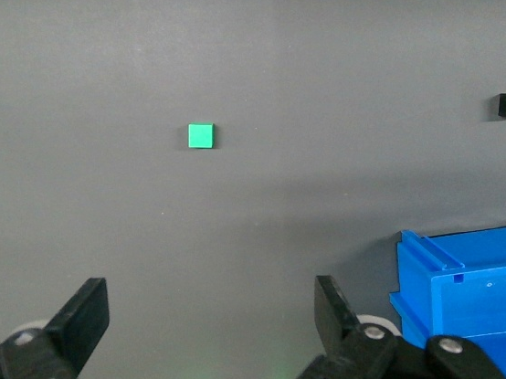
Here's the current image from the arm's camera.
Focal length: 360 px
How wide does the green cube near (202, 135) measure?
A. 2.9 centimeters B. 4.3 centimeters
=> B
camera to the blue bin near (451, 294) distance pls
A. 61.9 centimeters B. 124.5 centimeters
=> A
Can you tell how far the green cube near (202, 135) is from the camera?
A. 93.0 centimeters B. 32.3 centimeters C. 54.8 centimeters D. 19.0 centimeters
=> C
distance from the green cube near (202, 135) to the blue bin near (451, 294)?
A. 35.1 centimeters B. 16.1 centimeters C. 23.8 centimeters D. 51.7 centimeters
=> D
